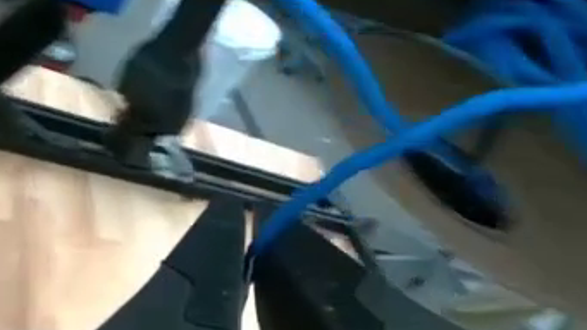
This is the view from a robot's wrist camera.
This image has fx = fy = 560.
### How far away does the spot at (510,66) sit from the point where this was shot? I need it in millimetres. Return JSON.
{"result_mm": 107}

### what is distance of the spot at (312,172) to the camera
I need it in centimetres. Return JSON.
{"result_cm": 91.7}

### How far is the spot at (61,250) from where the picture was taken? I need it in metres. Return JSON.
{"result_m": 0.493}

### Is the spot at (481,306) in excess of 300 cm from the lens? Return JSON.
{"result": false}

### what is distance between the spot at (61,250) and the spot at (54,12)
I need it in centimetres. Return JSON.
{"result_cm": 40.6}

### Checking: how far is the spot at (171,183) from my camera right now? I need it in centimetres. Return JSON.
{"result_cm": 65.3}

